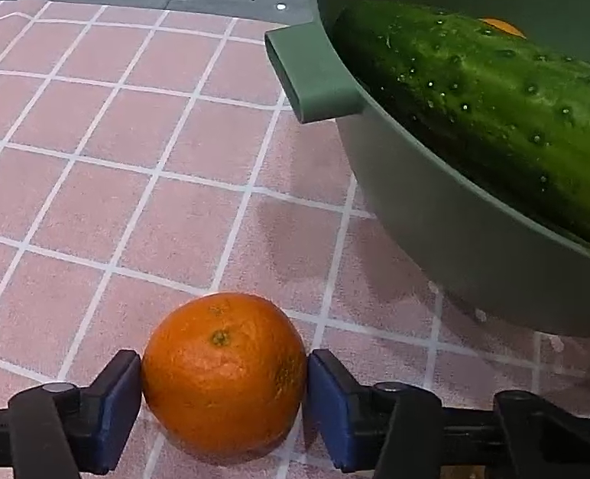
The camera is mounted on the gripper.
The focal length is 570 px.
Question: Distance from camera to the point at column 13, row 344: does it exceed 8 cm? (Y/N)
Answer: Y

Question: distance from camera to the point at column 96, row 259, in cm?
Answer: The point at column 96, row 259 sits about 19.9 cm away.

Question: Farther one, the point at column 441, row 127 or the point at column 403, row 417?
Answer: The point at column 441, row 127.

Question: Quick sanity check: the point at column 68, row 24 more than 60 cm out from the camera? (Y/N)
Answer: N

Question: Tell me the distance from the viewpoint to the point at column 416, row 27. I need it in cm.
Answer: Roughly 15.0 cm from the viewpoint.

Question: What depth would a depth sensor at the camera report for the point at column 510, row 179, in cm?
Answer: It's roughly 12.3 cm from the lens.

